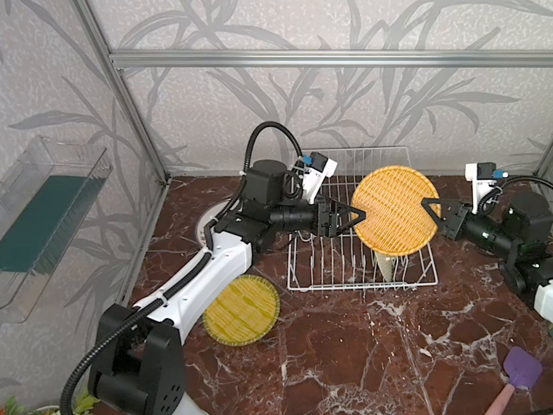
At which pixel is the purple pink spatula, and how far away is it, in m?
(520, 368), 0.856 m
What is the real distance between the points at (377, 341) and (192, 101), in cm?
78.3
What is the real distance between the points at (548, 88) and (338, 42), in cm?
57.6
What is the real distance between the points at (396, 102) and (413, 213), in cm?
42.9
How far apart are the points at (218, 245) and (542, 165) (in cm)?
106.6
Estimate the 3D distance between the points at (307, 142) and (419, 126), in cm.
33.4
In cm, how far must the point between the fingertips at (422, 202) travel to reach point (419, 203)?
0.6
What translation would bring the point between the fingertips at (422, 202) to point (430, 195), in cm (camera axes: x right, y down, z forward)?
1.5, -1.3, -0.7
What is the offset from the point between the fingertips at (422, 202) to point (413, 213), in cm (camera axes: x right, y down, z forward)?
-1.6, 2.1, 0.8
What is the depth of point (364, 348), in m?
0.895
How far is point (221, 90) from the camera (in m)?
1.055
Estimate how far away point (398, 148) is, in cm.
121.7
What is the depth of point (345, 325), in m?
0.928
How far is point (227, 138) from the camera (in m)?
1.176
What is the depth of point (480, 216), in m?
0.701
